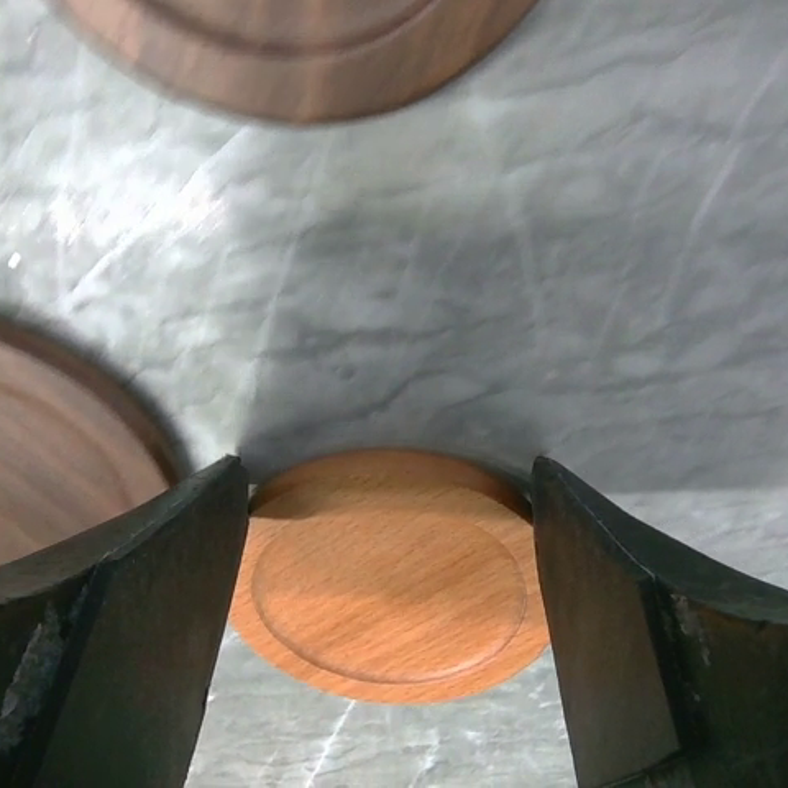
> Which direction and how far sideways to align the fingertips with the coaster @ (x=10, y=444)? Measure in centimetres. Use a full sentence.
Relative to the jaws, the side-to-side position of the coaster @ (x=10, y=444) is 8.6 centimetres left.
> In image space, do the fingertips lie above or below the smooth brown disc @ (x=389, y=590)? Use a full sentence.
In the image, the fingertips are above the smooth brown disc @ (x=389, y=590).
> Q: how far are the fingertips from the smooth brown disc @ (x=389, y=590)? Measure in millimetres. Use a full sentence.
The smooth brown disc @ (x=389, y=590) sits 34 millimetres from the gripper's fingertips.
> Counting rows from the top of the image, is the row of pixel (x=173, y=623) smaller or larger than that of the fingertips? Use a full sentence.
The row number is larger for pixel (x=173, y=623).
